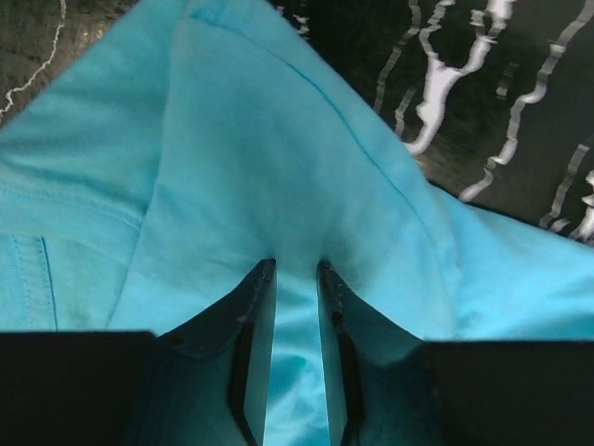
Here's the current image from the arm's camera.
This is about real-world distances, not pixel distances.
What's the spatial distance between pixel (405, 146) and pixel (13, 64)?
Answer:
They're about 12.6 cm apart.
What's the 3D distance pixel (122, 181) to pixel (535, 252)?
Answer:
Roughly 16.8 cm.
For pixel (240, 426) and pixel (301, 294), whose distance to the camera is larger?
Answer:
Pixel (301, 294) lies farther out.
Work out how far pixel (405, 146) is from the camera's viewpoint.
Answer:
About 14.3 cm.
